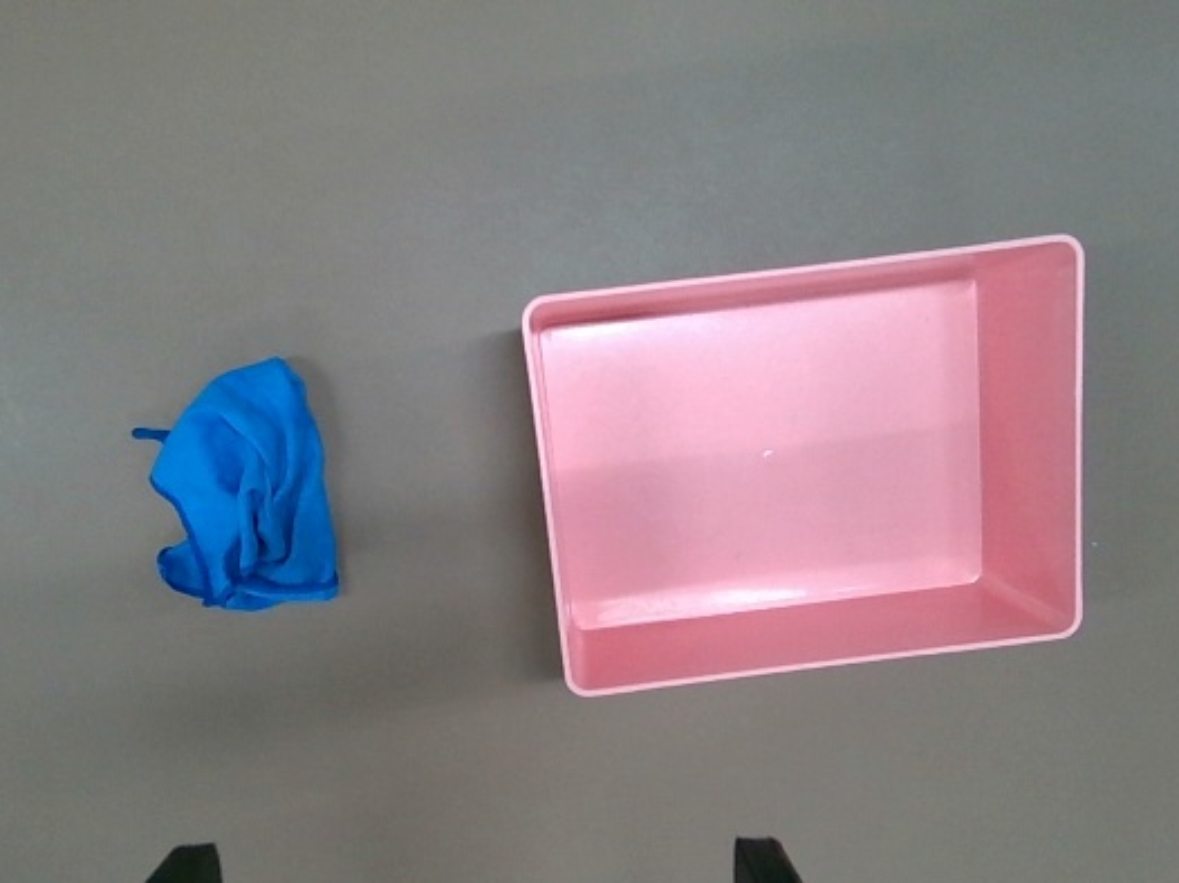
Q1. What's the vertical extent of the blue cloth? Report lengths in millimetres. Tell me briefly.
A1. It's 45 mm tall.

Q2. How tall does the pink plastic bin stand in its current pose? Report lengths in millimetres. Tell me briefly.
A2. I'd say 86 mm.

